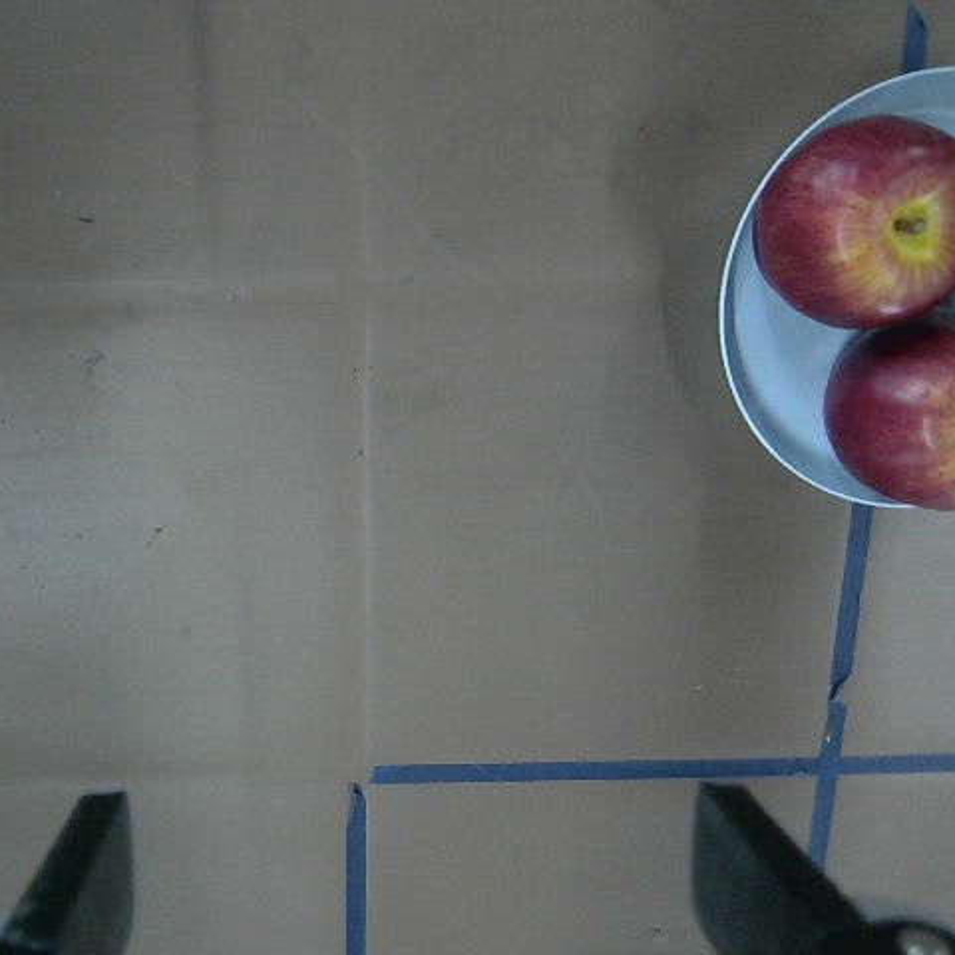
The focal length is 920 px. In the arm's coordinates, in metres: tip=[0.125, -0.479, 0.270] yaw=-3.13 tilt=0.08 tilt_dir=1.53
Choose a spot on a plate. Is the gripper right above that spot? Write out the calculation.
Plate: at (778, 353)
Where the gripper would land: (368, 502)
Offset right in the picture: about 0.182 m
Offset up in the picture: about 0.066 m
Picture right, in the arm's axes = (cos(yaw), sin(yaw)) = (cos(-3.13), sin(-3.13)) = (-1.000, -0.012)
Picture up, in the arm's axes = (-sin(yaw), cos(yaw)) = (0.012, -1.000)
Move = offset right * picture right + offset up * picture up = 0.182 * (-1.000, -0.012) + 0.066 * (0.012, -1.000) = (-0.181, -0.068) m
New position = tip + move = (0.125, -0.479) + (-0.181, -0.068) = (-0.056, -0.547) m
Distance to move = sqrt((-0.181)^2 + (-0.068)^2) = 0.193 m
Lined up (within 0.02 m)? 0.193 >= 0.02, so no
